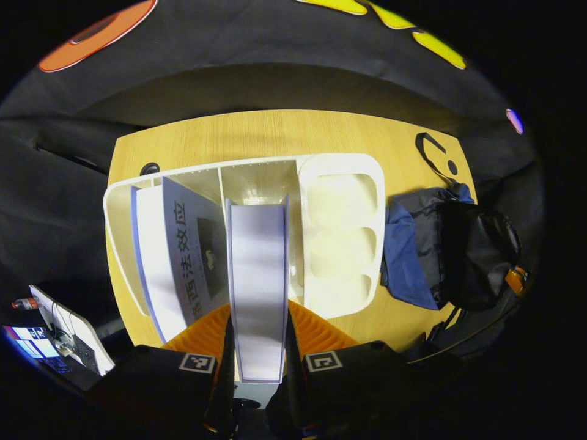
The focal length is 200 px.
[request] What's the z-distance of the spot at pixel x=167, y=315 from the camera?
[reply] Close to 122 mm.
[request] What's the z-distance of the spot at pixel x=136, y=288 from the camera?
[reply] Close to 223 mm.
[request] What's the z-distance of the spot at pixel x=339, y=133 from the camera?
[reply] Close to 423 mm.
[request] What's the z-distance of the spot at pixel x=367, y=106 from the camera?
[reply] Close to 390 mm.
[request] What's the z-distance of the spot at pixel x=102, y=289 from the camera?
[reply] Close to 603 mm.
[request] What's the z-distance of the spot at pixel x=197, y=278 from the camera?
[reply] Close to 171 mm.
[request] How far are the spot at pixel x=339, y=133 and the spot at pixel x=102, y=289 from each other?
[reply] It's about 1326 mm.
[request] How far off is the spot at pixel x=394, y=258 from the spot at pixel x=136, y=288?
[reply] I get 505 mm.
